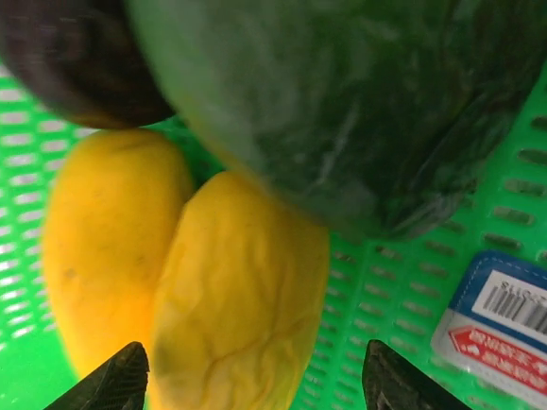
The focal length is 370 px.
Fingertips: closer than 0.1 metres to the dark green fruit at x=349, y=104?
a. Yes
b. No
a
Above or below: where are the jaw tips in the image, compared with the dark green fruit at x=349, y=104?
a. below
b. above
a
